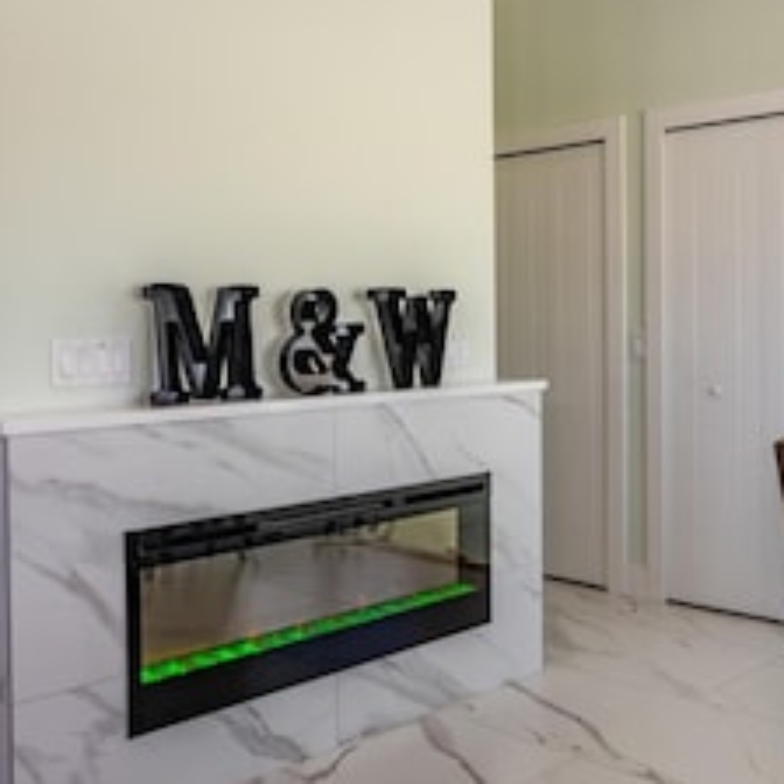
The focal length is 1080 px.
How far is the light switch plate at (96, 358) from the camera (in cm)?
271.1
